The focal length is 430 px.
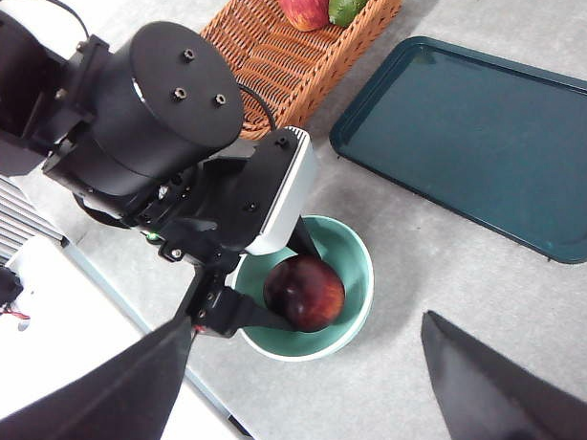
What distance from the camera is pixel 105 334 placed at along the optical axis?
45.8 centimetres

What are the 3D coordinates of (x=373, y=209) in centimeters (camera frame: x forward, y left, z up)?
(40.7, -7.6, 1.0)

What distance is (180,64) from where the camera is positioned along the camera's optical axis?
0.183 meters

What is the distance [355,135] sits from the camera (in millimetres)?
448

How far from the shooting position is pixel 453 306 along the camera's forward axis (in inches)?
13.46

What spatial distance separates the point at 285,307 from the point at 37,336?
34.5 cm

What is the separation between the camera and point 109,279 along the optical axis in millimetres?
489

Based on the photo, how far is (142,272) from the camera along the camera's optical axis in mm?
476

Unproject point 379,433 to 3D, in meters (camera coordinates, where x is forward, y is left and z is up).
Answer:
(0.322, -0.064, -0.161)

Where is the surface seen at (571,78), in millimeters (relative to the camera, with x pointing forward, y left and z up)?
(382, -250, 127)

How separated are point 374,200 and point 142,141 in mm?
269

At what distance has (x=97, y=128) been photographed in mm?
183

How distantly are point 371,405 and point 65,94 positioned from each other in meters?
0.291

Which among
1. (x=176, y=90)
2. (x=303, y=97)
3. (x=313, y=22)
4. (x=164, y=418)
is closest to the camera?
(x=164, y=418)

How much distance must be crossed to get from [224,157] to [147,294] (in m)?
0.272

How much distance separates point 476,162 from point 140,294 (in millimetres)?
362

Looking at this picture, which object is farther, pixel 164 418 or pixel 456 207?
pixel 456 207

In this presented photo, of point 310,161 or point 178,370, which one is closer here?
point 178,370

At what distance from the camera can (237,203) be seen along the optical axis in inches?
8.93

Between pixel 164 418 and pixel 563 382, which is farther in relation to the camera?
pixel 563 382

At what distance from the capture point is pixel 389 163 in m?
0.418

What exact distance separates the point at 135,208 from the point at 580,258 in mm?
313

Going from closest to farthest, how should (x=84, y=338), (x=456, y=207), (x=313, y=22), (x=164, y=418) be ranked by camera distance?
1. (x=164, y=418)
2. (x=456, y=207)
3. (x=84, y=338)
4. (x=313, y=22)
